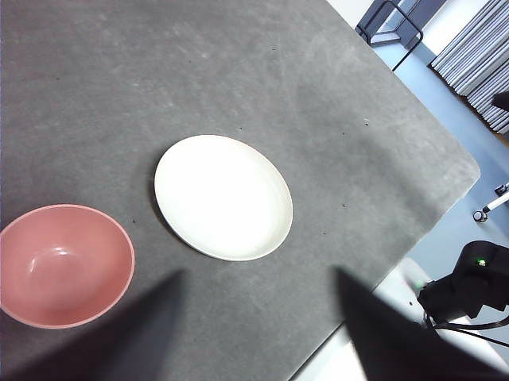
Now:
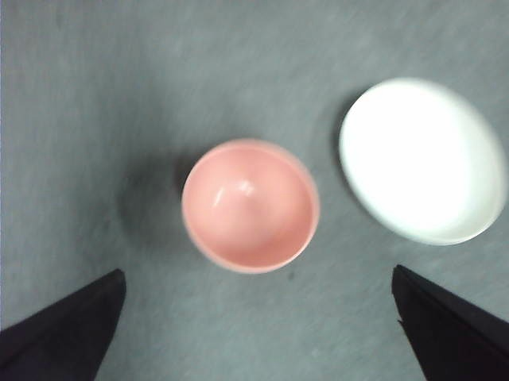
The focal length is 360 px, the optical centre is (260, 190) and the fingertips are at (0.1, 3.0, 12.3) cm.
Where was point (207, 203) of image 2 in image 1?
[20, 273]
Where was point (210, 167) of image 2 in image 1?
[18, 236]
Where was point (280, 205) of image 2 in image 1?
[100, 259]
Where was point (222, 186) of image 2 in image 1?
[35, 253]
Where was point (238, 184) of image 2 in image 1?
[53, 248]
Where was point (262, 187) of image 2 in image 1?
[79, 246]
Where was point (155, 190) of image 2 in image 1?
out of view
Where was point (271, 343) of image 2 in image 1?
out of view
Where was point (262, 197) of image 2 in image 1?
[80, 255]
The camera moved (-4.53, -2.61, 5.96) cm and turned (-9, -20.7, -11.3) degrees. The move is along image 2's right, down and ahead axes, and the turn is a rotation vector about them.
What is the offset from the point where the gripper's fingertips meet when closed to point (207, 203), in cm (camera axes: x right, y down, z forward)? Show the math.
In image 1: (20, 273)
Lens distortion: small
Corrected for the turn = (20, 273) rotated by (9, 20.7, 11.3) degrees = (174, 178)
Parallax in x = 174 − 207 = -33 px
Pixels from centre = 174 − 260 = -86 px
Depth = (focal length × move right − pixels from centre × move ahead) / parallax = (360 × (-4.53) − (-86) × 5.96) / (-33) = (-1630.8 − (-512.56)) / (-33) = -1118.24 / (-33) = 33.9 cm
Right of the camera = (x − centre x) × depth / focal length = (207 − 260) × 33.9 / 360 = -5.0 cm
Down from the camera = (y − centre y) × depth / focal length = (203 − 190) × 33.9 / 360 = 1.2 cm
Offset = (right, down, depth) − fingertips = (-5.0, 1.2, 33.9) − (0.1, 3.0, 12.3) = (-5.1, -1.8, 21.6) cm
Between the fingers? no
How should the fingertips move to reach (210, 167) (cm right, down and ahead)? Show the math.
In image 1: (18, 236)
Lens distortion: small
Corrected for the turn = (18, 236) rotated by (9, 20.7, 11.3) degrees = (176, 147)
Parallax in x = 176 − 210 = -34 px
Pixels from centre = 176 − 260 = -84 px
Depth = (focal length × move right − pixels from centre × move ahead) / parallax = (360 × (-4.53) − (-84) × 5.96) / (-34) = (-1630.8 − (-500.64)) / (-34) = -1130.16 / (-34) = 33.2 cm
Right of the camera = (x − centre x) × depth / focal length = (210 − 260) × 33.2 / 360 = -4.6 cm
Down from the camera = (y − centre y) × depth / focal length = (167 − 190) × 33.2 / 360 = -2.1 cm
Offset = (right, down, depth) − fingertips = (-4.6, -2.1, 33.2) − (0.1, 3.0, 12.3) = (-4.7, -5.1, 20.9) cm
Between the fingers? no
